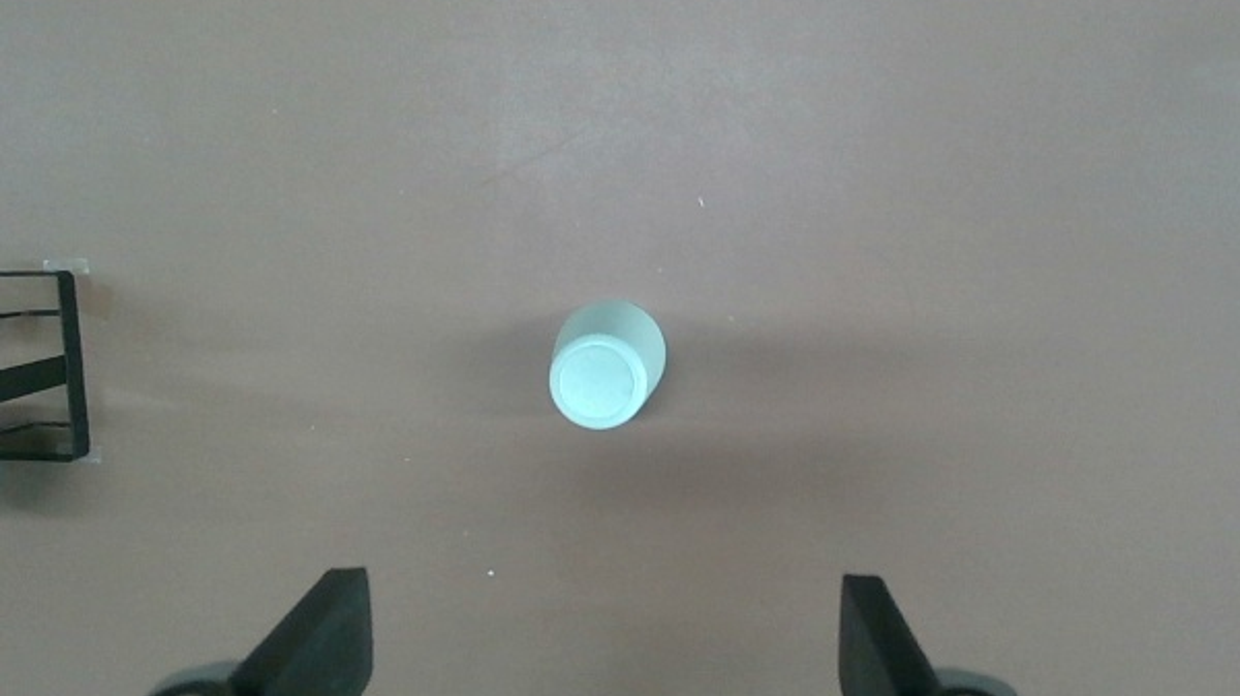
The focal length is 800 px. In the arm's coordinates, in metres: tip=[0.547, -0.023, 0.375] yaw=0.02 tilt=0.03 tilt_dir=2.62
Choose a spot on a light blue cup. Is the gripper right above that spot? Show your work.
Light blue cup: pixel (608, 362)
Where the gripper would land: (657, 339)
Error right in the image ≈ -0.026 m
Error up in the image ≈ -0.004 m
Image right, in the arm's axes = (cos(yaw), sin(yaw)) = (cos(0.02), sin(0.02)) = (1.000, 0.020)
Image up, in the arm's axes = (-sin(yaw), cos(yaw)) = (-0.020, 1.000)
Move = error right · image right + error up · image up = -0.026 · (1.000, 0.020) + (-0.004) · (-0.020, 1.000) = (-0.026, -0.005) m
New position = tip + move = (0.547, -0.023) + (-0.026, -0.005) = (0.521, -0.028) m
Length of the move = √((-0.026)² + (-0.005)²) = 0.026 m
Lined up (within 0.02 m)? 0.026 ≥ 0.02, so no
